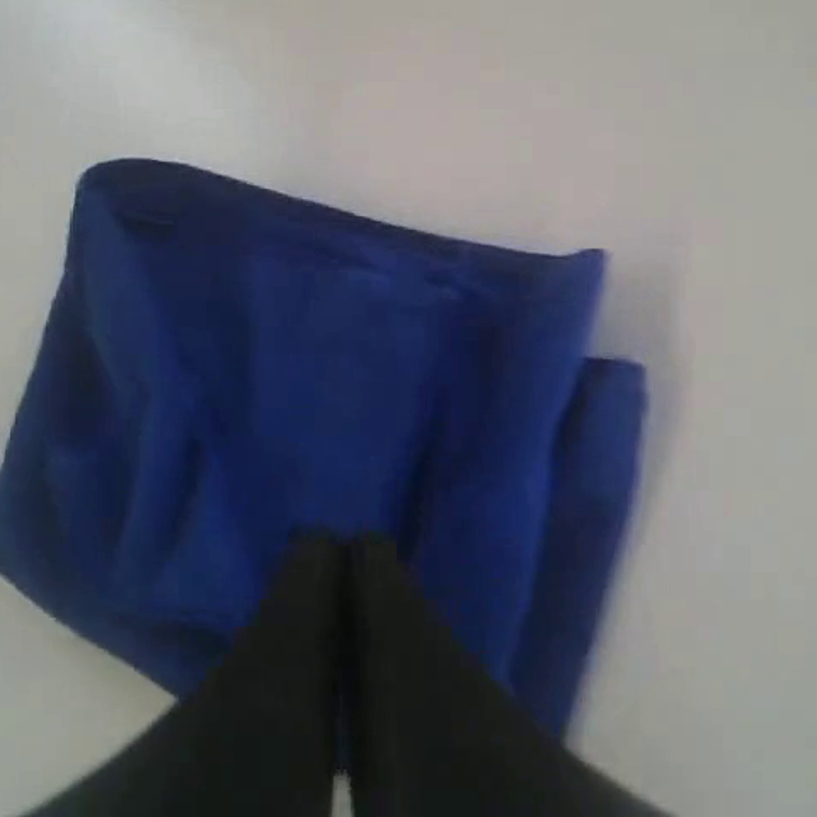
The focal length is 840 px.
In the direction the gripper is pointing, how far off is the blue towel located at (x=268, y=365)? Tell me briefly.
That'd be 6.4 in.

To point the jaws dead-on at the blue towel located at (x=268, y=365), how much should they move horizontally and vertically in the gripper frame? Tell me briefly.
You'd move 0.9 in left and 0.9 in down.

